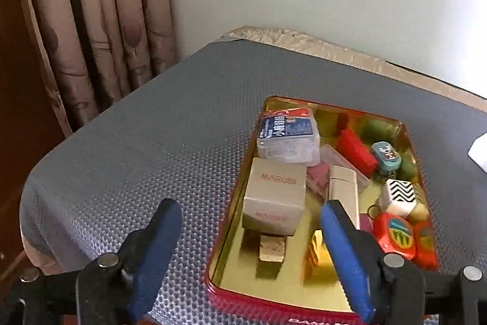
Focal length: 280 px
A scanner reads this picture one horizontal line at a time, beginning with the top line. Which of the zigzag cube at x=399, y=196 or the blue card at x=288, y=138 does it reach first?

the blue card

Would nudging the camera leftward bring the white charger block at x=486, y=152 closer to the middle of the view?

no

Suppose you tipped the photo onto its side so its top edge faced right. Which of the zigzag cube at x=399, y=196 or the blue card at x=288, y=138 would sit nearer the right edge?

the blue card

